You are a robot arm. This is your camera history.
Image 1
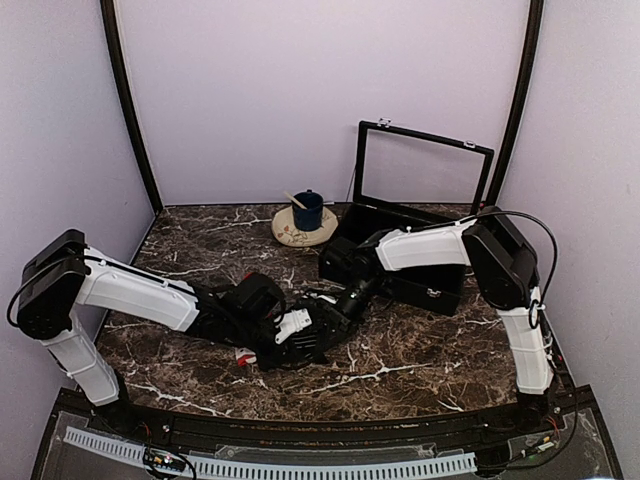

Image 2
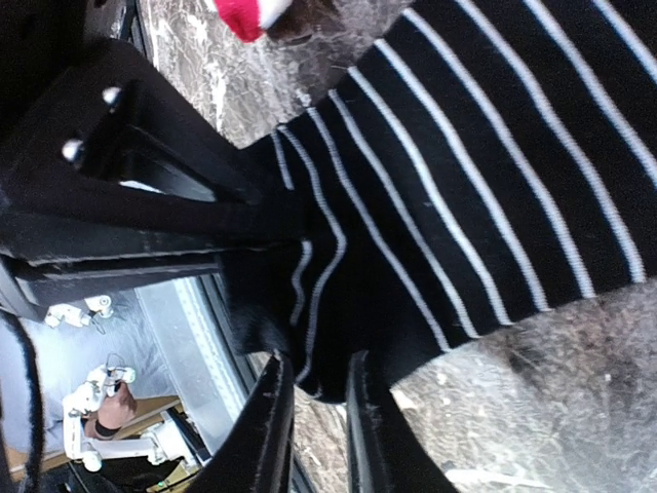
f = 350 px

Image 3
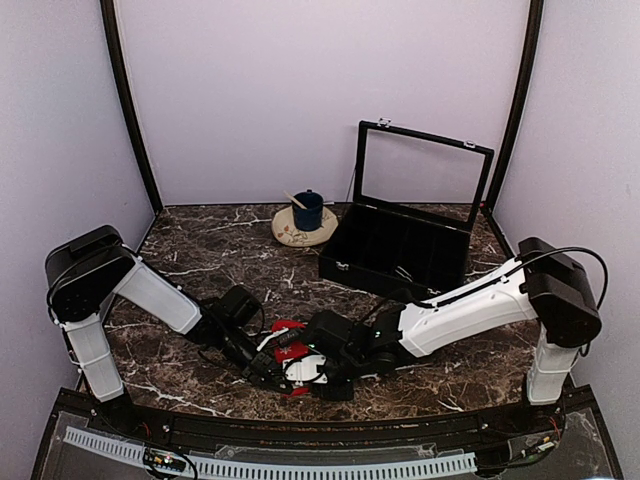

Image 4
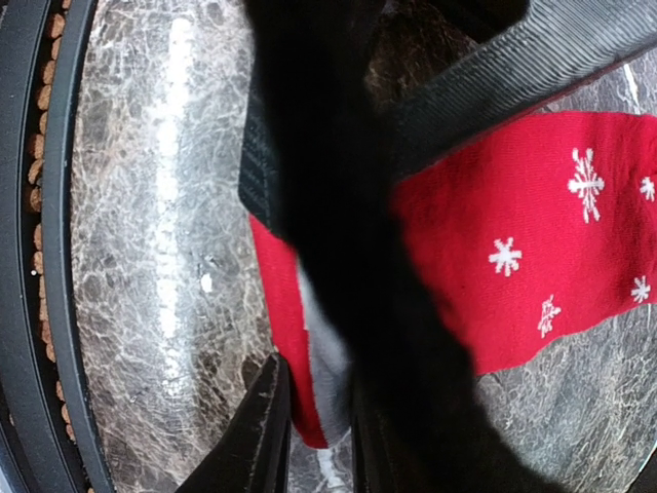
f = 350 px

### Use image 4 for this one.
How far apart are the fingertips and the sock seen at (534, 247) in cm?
7.2

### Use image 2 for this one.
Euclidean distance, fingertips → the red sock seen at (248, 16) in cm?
11.1

